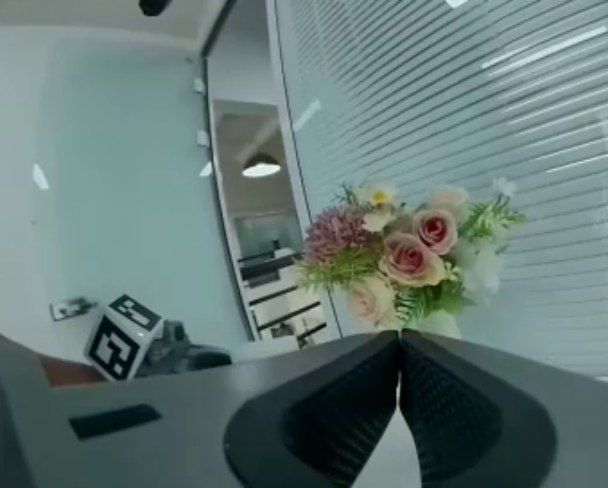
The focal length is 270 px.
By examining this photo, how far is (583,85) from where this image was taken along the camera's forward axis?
0.179 metres

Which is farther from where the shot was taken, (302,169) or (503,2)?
(302,169)

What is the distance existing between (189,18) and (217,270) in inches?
64.33

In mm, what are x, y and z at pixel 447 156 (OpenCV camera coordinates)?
(231, -142, 385)

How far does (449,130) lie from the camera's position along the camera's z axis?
1.216 ft

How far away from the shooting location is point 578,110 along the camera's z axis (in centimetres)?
19.6

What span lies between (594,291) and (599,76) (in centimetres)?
30.2

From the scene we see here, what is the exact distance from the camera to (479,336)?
40.1 cm

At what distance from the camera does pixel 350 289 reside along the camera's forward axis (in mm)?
193

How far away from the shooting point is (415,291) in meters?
0.188

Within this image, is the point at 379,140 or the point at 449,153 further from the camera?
the point at 379,140

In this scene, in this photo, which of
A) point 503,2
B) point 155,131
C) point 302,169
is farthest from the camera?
point 155,131

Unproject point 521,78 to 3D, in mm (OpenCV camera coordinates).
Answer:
(290, -231, 247)

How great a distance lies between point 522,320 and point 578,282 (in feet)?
0.358

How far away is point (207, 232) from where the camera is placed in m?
1.531

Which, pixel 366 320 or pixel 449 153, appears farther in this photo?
pixel 449 153

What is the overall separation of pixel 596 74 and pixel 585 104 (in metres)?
0.045

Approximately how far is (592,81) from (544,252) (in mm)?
253

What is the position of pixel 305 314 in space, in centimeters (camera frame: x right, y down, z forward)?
(0.2, 54.4, 215.8)

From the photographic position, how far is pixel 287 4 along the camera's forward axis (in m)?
0.688

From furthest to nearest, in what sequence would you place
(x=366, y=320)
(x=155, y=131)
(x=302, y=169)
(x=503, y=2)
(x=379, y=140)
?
(x=155, y=131), (x=302, y=169), (x=379, y=140), (x=503, y=2), (x=366, y=320)

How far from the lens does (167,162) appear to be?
1.443 meters

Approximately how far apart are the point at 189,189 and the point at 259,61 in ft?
3.077
